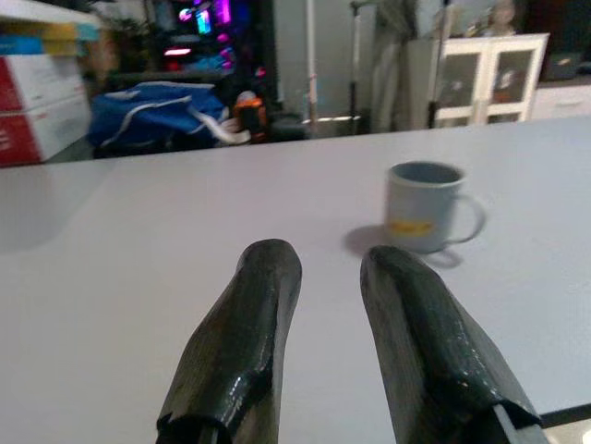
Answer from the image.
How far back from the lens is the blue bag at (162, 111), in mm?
Around 844 mm.
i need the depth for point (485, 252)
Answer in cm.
Depth: 39.0 cm.
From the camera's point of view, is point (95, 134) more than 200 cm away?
no
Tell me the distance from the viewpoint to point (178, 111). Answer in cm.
Maybe 85.8 cm.
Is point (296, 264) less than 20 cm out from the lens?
yes
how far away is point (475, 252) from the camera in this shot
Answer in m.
Depth: 0.391 m.
